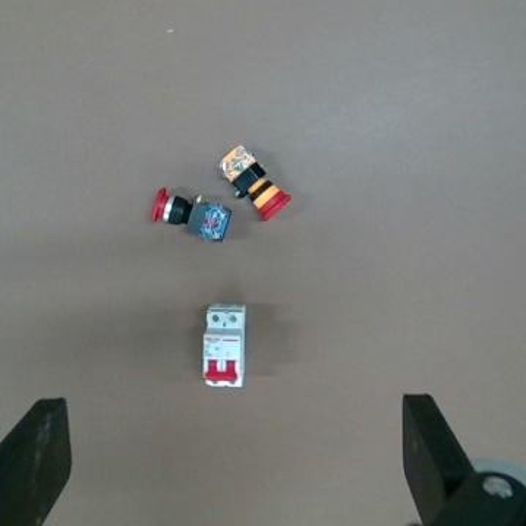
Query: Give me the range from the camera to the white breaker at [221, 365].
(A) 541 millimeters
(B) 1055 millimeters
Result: A
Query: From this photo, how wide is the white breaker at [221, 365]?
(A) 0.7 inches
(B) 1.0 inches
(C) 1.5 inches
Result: C
